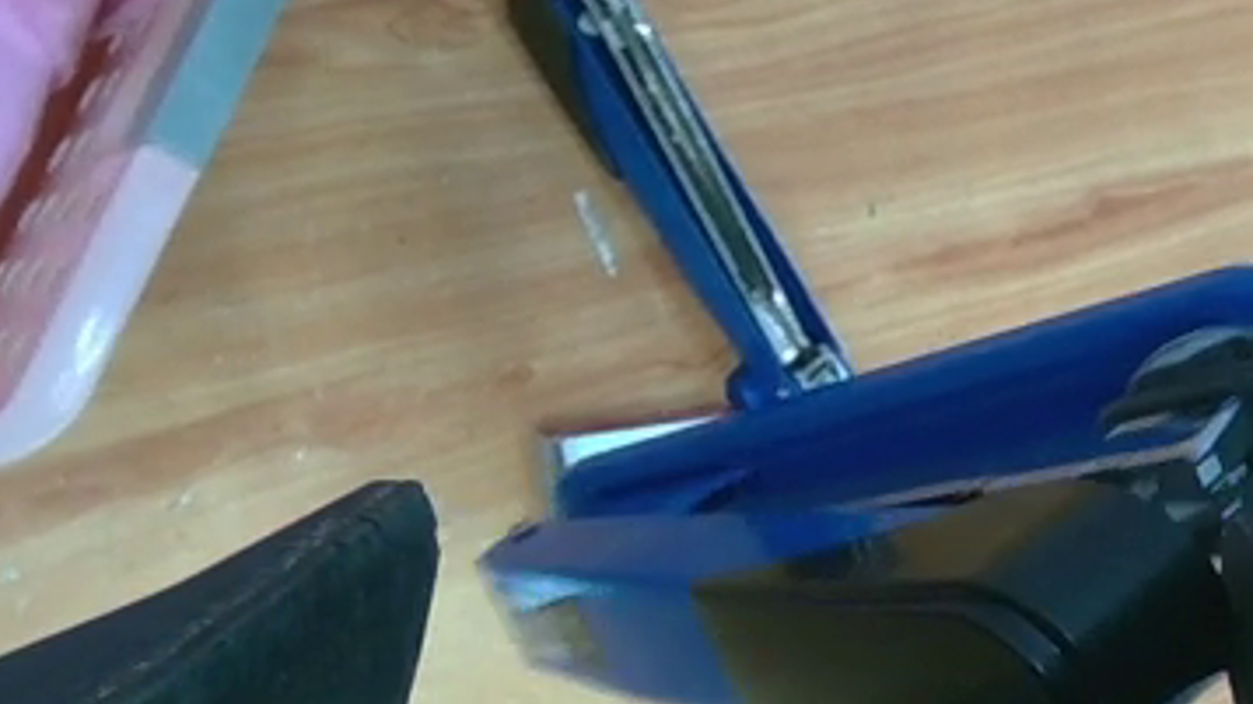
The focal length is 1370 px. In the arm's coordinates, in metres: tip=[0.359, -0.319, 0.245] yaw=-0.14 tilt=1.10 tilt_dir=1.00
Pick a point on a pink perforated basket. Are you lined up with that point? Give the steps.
Pink perforated basket: at (5, 362)
Spot straight below the gripper: (213, 482)
Error right in the image: about -0.056 m
Error up in the image: about 0.022 m
Image right, in the arm's axes = (cos(yaw), sin(yaw)) = (cos(-0.14), sin(-0.14)) = (0.990, -0.140)
Image up, in the arm's axes = (-sin(yaw), cos(yaw)) = (0.140, 0.990)
Move = error right * image right + error up * image up = -0.056 * (0.990, -0.140) + 0.022 * (0.140, 0.990) = (-0.052, 0.030) m
Target = tip + move = (0.359, -0.319) + (-0.052, 0.030) = (0.307, -0.289) m
Length of the move = sqrt((-0.052)^2 + 0.030^2) = 0.060 m
Lined up (within 0.02 m)? 0.060 >= 0.02, so no
